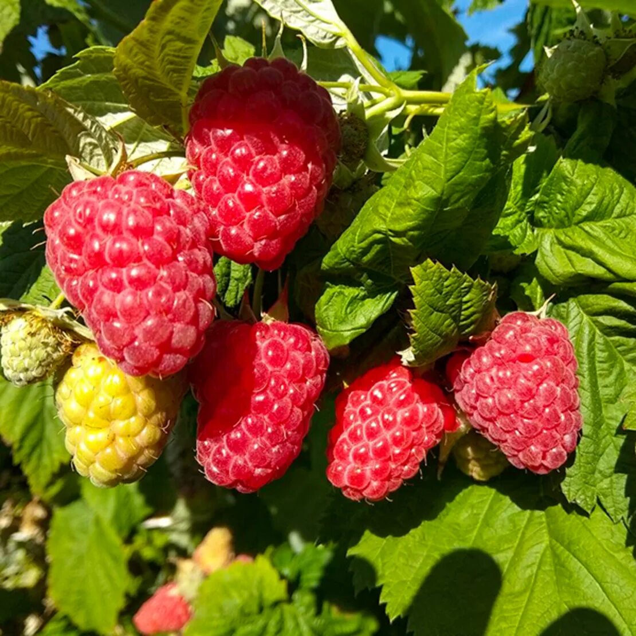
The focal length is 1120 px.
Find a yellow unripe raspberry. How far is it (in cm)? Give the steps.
Pixel: (115, 416)
Endpoints: (85, 344), (139, 478)
Apparent size = sqrt((139 - 85)^2 + (478 - 344)^2) = 144 px
True size: about 2.0 cm
Depth = focal length * true size / apparent size = 1120 * 2.0 / 144 = 15.6 cm
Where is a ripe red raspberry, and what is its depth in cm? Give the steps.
Pixel: (262, 156)
Endpoints: (258, 265), (264, 59)
Apparent size = sqrt((264 - 258)^2 + (265 - 59)^2) = 206 px
True size: about 2.7 cm
Depth = focal length * true size / apparent size = 1120 * 2.7 / 206 = 14.7 cm
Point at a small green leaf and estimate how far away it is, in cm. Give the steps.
Pixel: (419, 215)
Endpoints: (324, 339), (495, 108)
Apparent size = sqrt((495 - 324)^2 + (339 - 108)^2) = 287 px
True size: about 3.9 cm
Depth = focal length * true size / apparent size = 1120 * 3.9 / 287 = 15.2 cm
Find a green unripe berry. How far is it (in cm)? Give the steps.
Pixel: (573, 70)
Endpoints: (546, 91), (601, 47)
Apparent size = sqrt((601 - 546)^2 + (91 - 47)^2) = 70 px
True size: about 1.1 cm
Depth = focal length * true size / apparent size = 1120 * 1.1 / 70 = 17.6 cm
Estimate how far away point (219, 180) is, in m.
0.145
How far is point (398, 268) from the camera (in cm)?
15.8
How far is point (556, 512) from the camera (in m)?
0.196
